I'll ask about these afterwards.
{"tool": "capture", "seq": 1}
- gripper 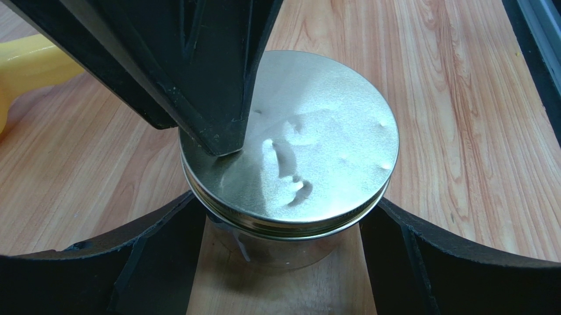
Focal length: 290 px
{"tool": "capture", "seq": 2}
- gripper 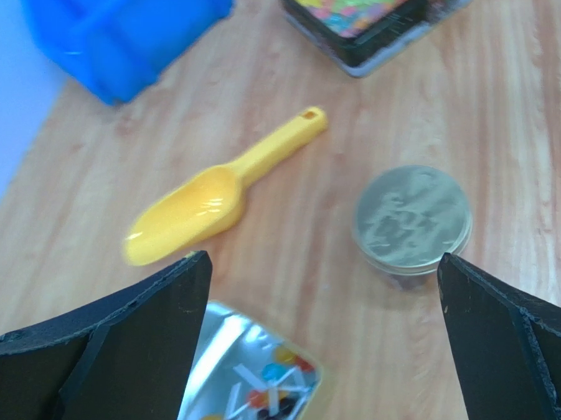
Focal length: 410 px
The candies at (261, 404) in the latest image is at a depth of thirteen inches.
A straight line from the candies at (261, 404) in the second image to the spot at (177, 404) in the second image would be nine inches long.
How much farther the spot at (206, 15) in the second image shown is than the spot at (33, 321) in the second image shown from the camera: four inches.
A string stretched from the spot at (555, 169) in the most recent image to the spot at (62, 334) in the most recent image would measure fifteen inches.
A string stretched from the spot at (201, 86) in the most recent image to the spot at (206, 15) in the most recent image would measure four inches.
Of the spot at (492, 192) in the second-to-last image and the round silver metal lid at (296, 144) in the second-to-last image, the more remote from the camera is the spot at (492, 192) in the second-to-last image.
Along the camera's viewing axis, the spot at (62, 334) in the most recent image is three inches out.
